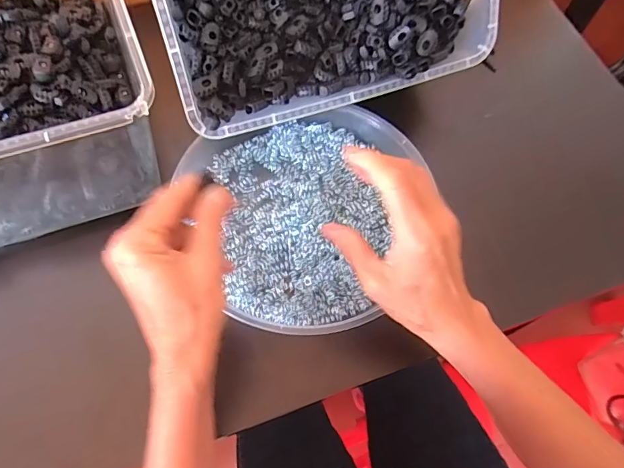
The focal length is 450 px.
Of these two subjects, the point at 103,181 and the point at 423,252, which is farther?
the point at 103,181

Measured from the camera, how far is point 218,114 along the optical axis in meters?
0.399

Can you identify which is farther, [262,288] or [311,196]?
[311,196]

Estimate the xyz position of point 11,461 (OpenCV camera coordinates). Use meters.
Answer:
(-0.305, 0.231, 0.418)

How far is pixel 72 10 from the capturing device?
0.454 metres

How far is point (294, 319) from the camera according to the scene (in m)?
0.377

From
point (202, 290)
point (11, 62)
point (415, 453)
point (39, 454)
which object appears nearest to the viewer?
point (202, 290)

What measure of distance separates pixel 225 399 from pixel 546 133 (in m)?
0.531

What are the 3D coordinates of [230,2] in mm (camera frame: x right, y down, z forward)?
(-72, -200, 417)

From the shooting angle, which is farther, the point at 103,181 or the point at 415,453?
the point at 415,453

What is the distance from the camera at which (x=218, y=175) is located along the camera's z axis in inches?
17.44

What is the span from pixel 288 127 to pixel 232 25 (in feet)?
0.336

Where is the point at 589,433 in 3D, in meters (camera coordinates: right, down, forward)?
(0.199, 0.144, 0.319)

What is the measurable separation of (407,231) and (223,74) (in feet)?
0.755

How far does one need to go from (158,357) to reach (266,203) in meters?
0.208

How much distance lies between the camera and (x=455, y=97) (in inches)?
27.37

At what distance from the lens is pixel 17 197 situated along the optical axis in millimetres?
356

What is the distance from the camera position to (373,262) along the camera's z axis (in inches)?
12.29

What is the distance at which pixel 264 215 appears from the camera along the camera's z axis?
42.4cm

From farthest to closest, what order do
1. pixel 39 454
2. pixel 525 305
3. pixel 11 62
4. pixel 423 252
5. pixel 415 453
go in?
pixel 525 305
pixel 415 453
pixel 39 454
pixel 11 62
pixel 423 252

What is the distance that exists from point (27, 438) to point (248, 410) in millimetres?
234

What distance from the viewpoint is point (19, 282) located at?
48.7 centimetres

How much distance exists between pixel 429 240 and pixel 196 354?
0.158 m
